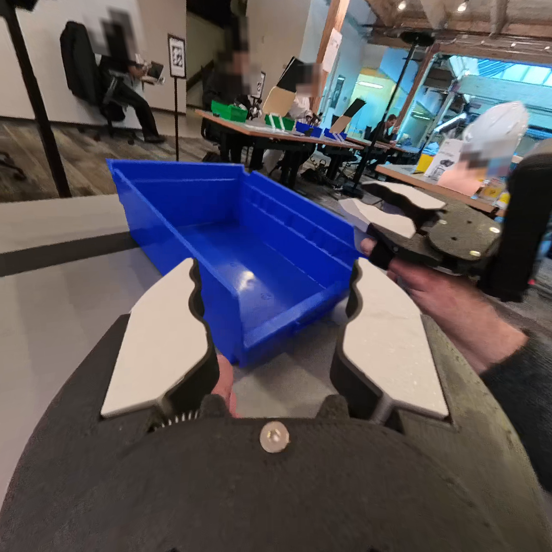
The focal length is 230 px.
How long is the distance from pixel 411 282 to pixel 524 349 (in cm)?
10.0

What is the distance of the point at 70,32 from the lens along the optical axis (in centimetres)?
251.5

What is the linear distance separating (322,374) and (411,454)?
20.0 cm

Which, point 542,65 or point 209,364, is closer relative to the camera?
point 209,364

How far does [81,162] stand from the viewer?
2.384 meters

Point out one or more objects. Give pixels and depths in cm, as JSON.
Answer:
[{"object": "patterned floor", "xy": [89, 161], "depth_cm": 245.3}, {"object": "grey table", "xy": [59, 299], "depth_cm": 23.6}, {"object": "blue plastic bin", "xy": [268, 239], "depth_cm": 41.3}, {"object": "stand", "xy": [177, 56], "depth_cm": 229.1}]

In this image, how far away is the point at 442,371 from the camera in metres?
0.066

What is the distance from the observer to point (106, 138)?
10.587 feet

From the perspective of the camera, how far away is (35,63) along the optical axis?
2.712m

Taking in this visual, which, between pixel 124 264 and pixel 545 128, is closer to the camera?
pixel 124 264

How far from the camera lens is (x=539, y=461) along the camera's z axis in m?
0.192

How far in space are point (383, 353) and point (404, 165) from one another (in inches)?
80.02

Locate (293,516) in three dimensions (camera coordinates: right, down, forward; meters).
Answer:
(0.003, 0.041, 0.039)

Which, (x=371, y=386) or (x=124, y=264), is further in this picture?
(x=124, y=264)

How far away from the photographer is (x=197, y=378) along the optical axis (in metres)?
0.067

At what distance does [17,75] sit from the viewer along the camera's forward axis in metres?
2.662

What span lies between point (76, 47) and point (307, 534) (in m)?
4.208

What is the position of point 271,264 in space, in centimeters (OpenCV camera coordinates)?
(-0.8, -1.8, 37.1)
